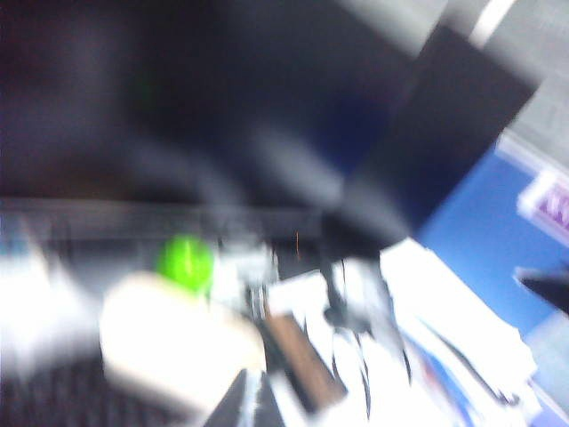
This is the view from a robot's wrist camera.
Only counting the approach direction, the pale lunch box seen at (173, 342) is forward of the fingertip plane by 24.1 centimetres.
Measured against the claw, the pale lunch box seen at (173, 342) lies left.
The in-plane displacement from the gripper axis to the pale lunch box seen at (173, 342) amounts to 11.7 centimetres left and 24.3 centimetres down.
